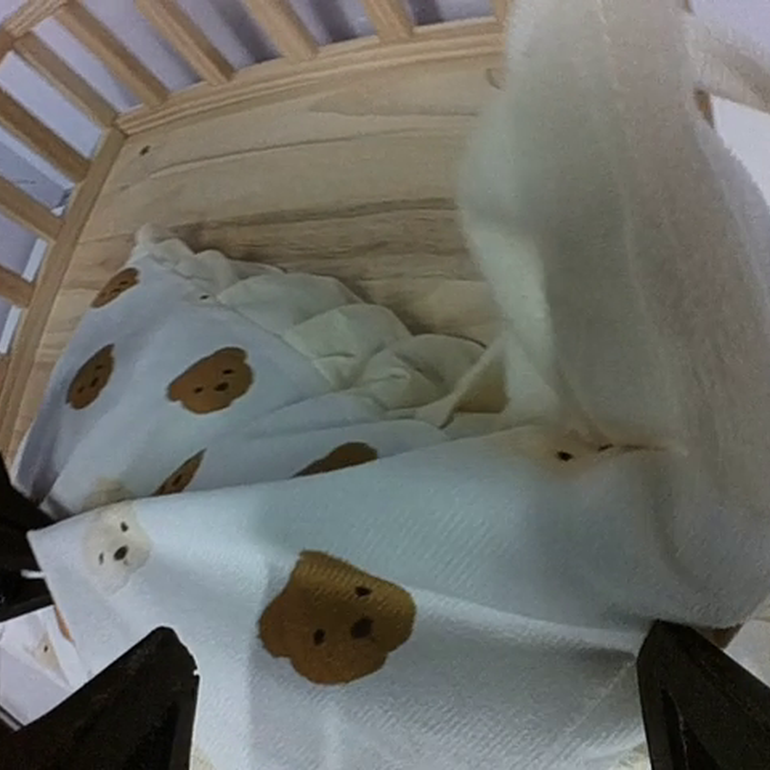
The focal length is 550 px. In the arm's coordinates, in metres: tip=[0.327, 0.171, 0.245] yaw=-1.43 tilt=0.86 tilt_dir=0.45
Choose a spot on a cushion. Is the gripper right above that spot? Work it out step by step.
Cushion: at (398, 562)
Spot straight below the gripper: (437, 655)
Gap right in the image ≈ -0.008 m
Gap up in the image ≈ 0.019 m
Image right, in the arm's axes = (cos(yaw), sin(yaw)) = (cos(-1.43), sin(-1.43)) = (0.140, -0.990)
Image up, in the arm's axes = (-sin(yaw), cos(yaw)) = (0.990, 0.140)
Move = gap right × image right + gap up × image up = -0.008 × (0.140, -0.990) + 0.019 × (0.990, 0.140) = (0.018, 0.011) m
New position = tip + move = (0.327, 0.171) + (0.018, 0.011) = (0.345, 0.182) m
Distance to move = √(0.018² + 0.011²) = 0.021 m
Lined up (within 0.02 m)? 0.021 ≥ 0.02, so no
